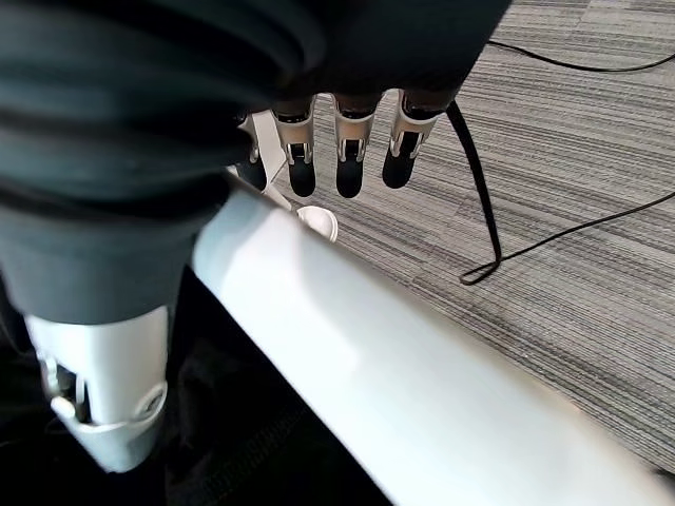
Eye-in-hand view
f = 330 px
Looking at this photo, what's the depth of the spot at pixel (382, 326) in cm?
Answer: About 6.5 centimetres.
Would you say the spot at pixel (379, 461) or the spot at pixel (609, 356) is farther from the camera?
Answer: Farther: the spot at pixel (609, 356)
Tell me how far it is between the spot at pixel (382, 326) and the spot at pixel (312, 232). In cm, please.
Answer: It comes to 2.7 centimetres.
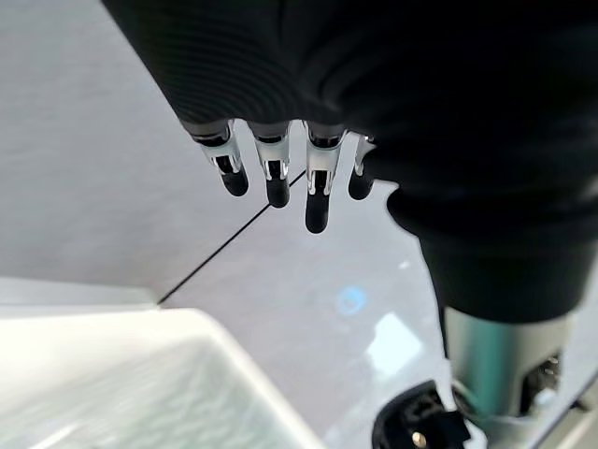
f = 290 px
Looking at this photo, what's the depth of the spot at pixel (72, 156) in cm?
Answer: About 52.4 centimetres.
Would you say the spot at pixel (121, 151) or the spot at pixel (453, 389) is farther from the camera?
Answer: Farther: the spot at pixel (121, 151)
Tell me how far it is between the spot at pixel (72, 156) and the spot at pixel (451, 335). In cm, please.
Answer: It comes to 66.5 centimetres.
